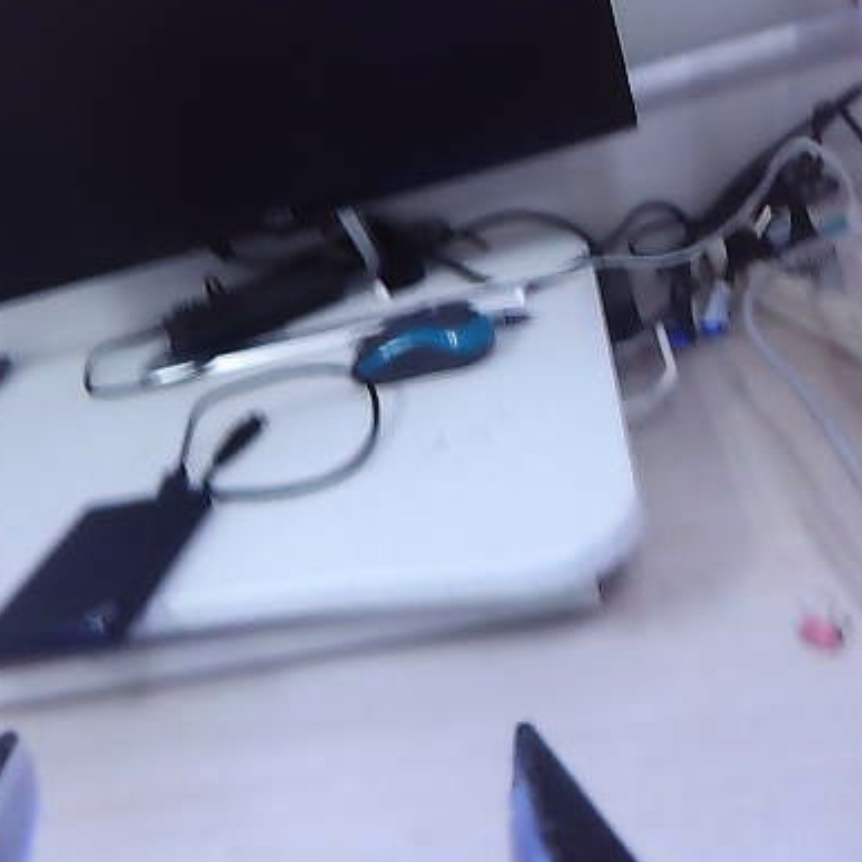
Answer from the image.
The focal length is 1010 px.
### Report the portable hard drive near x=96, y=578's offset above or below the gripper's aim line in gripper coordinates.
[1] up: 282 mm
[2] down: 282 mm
2

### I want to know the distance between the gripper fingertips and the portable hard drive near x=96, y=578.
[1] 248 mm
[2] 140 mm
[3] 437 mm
3

